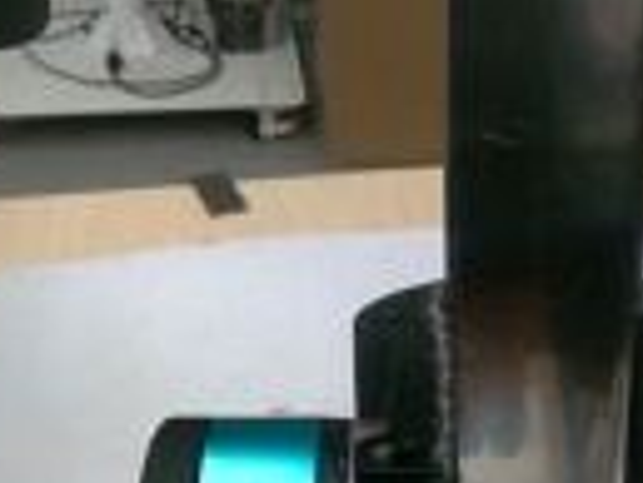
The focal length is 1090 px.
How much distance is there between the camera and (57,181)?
6.351ft

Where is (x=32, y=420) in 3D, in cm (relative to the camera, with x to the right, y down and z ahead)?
(-10.6, 6.7, 40.8)

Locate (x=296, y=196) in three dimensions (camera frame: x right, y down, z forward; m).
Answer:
(-0.011, -0.023, 0.583)

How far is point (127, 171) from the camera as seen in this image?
6.465ft

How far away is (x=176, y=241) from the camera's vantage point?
544 millimetres

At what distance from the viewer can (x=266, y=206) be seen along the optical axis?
577 mm

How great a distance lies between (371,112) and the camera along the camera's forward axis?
197.7 centimetres

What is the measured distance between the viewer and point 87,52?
87.91 inches

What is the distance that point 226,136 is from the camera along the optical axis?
6.852 feet

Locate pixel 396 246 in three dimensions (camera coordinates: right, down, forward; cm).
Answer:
(3.6, 0.3, 51.2)

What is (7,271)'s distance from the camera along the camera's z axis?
50.3 centimetres

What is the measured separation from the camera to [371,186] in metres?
0.59
